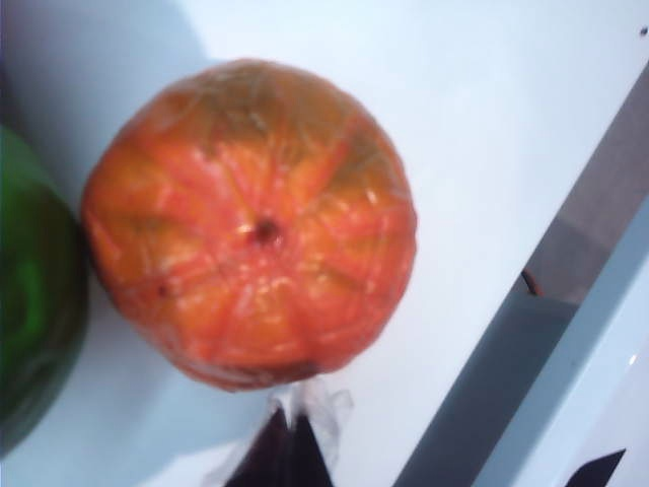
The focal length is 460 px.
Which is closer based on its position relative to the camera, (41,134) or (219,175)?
(219,175)

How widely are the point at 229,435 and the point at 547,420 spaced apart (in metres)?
0.17

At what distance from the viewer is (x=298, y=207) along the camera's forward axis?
7.8 cm

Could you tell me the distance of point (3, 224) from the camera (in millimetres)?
70

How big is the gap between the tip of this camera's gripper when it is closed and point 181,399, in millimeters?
65

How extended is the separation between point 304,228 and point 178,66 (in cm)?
8.0

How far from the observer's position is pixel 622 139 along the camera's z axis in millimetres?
1216

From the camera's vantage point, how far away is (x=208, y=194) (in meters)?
0.07

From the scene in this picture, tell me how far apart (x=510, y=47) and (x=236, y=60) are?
0.10m

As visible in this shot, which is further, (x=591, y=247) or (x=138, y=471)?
(x=591, y=247)

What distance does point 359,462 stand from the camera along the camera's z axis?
17.6 centimetres

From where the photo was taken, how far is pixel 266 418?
0.518 feet

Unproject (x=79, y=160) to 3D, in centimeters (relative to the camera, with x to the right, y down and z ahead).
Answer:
(-6.8, -2.3, 12.5)

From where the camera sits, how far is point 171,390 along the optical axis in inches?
5.70

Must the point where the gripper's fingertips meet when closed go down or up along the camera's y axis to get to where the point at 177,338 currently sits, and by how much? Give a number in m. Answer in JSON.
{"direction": "up", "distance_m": 0.021}

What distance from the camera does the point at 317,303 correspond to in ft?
0.27

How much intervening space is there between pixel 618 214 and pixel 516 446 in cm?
123.7

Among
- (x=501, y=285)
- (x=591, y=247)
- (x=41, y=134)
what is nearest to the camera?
(x=41, y=134)

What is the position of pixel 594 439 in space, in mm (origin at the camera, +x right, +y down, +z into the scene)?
(133, 99, 235)

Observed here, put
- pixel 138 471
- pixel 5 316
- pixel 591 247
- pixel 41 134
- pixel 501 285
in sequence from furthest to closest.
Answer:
pixel 591 247, pixel 501 285, pixel 138 471, pixel 41 134, pixel 5 316

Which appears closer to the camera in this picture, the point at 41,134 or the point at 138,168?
the point at 138,168

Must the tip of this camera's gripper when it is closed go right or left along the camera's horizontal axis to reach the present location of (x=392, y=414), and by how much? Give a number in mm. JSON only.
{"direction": "right", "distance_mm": 32}

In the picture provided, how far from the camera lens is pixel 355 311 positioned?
0.09m

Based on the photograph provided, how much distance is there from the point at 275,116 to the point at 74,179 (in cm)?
7.5

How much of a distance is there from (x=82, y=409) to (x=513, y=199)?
0.548 feet

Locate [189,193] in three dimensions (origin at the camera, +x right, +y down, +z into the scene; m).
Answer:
(-0.023, -0.008, 0.075)

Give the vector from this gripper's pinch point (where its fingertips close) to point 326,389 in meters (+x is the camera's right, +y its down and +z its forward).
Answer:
(0.007, 0.014, 0.070)
